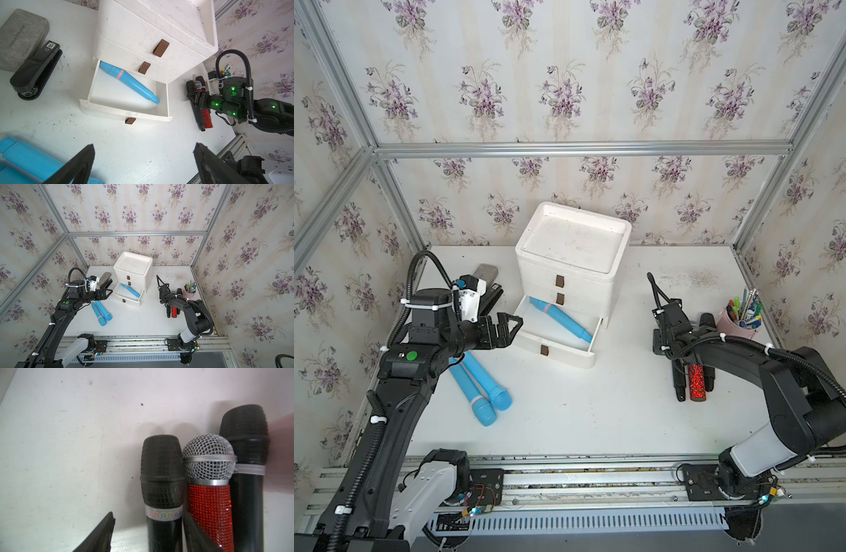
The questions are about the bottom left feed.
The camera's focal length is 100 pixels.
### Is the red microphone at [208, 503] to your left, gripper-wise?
no

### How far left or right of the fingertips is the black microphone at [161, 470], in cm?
1.1 cm right, approximately.

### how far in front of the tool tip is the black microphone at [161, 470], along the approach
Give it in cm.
Estimated 1.6 cm.

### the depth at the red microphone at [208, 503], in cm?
It's about 9.4 cm away.

